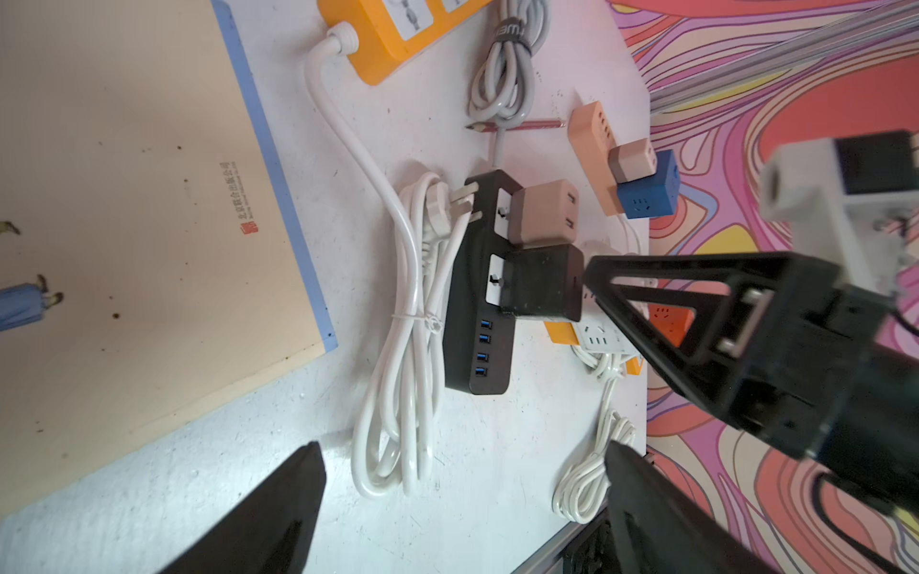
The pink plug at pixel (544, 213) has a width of 0.050 metres.
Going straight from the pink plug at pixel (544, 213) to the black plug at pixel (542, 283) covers 0.049 metres.
